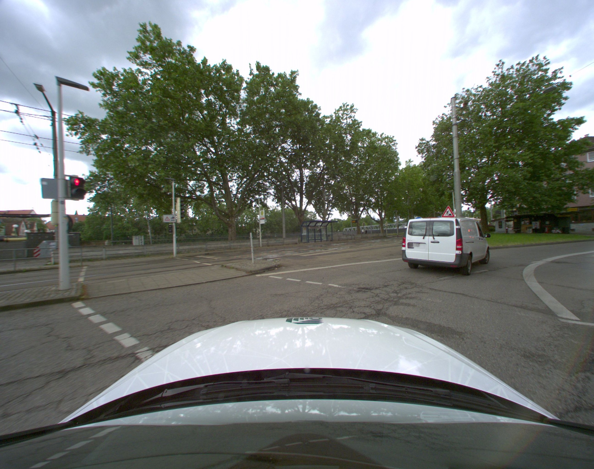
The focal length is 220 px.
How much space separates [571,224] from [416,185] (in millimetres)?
24743

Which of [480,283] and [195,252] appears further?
[195,252]

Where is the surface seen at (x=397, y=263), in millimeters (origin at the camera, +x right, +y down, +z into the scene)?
(4025, 1242, 9307)

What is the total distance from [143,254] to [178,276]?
35.4 ft

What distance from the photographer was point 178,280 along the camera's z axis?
653cm

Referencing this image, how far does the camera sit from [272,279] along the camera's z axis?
21.6ft

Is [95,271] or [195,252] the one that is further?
[195,252]

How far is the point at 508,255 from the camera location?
11424 millimetres

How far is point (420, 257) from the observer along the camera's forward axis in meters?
7.24

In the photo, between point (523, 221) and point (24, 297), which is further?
point (523, 221)

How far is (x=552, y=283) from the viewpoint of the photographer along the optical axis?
19.5 ft

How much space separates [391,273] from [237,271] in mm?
5198

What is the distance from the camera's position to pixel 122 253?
569 inches

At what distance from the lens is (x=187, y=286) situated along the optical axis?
6.01 m

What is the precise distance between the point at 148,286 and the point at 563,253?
19.1 metres

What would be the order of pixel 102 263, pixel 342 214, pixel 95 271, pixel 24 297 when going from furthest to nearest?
pixel 342 214
pixel 102 263
pixel 95 271
pixel 24 297

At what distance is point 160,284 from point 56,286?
2.42m

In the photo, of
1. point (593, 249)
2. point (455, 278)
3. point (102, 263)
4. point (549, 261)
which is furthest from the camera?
point (593, 249)

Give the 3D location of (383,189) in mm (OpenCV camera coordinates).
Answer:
(16813, -8695, 45113)

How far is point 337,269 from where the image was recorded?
7.88 metres

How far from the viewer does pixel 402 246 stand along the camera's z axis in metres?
7.65

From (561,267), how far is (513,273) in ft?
9.41

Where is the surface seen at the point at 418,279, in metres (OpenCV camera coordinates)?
(3.43, 1.33, 6.50)
